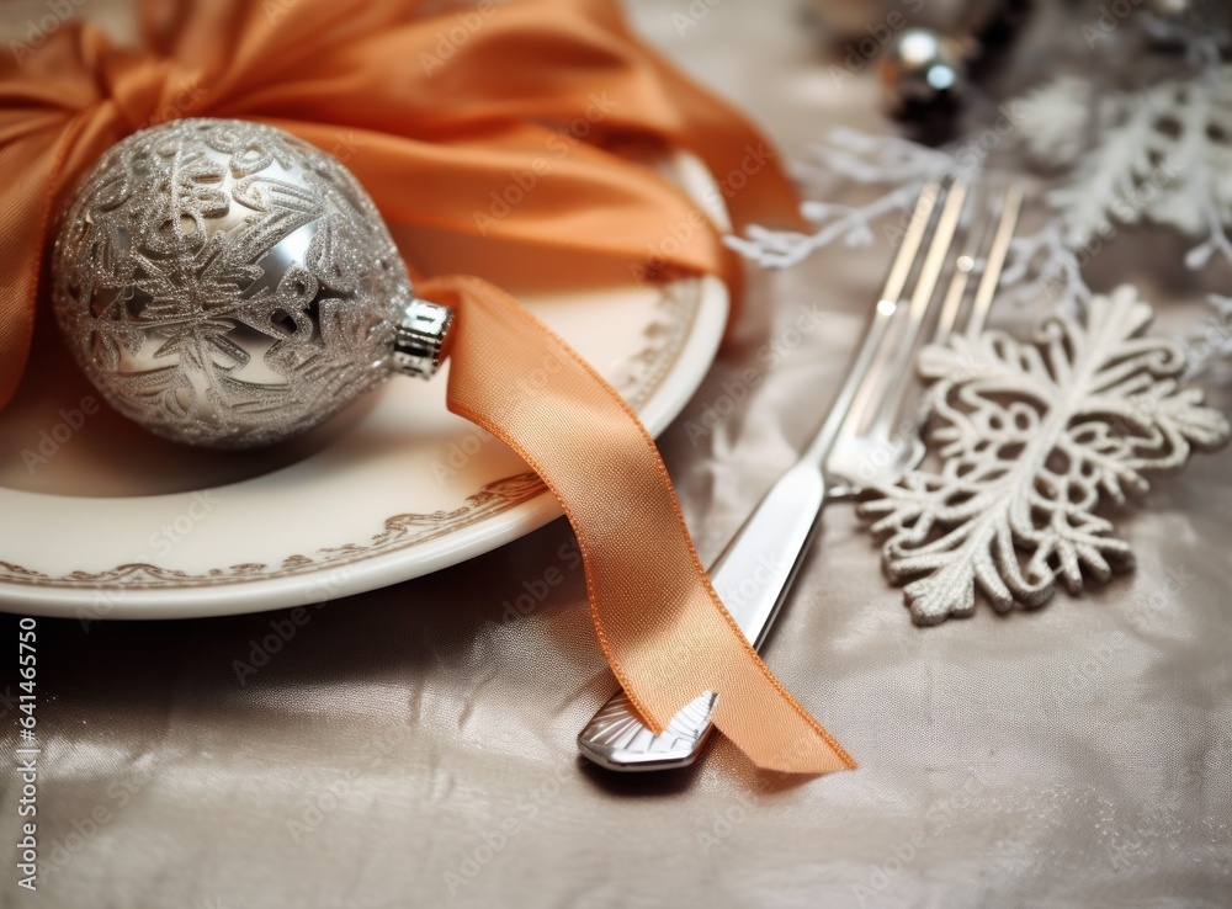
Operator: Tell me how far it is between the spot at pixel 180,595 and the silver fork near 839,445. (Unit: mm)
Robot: 146 millimeters.
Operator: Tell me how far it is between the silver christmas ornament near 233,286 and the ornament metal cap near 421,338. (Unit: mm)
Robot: 41 millimeters.
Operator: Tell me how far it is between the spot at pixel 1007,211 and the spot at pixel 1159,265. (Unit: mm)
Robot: 41 millimeters.
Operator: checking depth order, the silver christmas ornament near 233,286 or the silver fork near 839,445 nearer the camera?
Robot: The silver christmas ornament.
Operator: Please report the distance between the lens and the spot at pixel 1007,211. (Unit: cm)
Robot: 44.4 centimeters.
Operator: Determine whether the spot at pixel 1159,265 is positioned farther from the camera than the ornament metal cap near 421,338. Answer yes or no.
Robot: Yes.
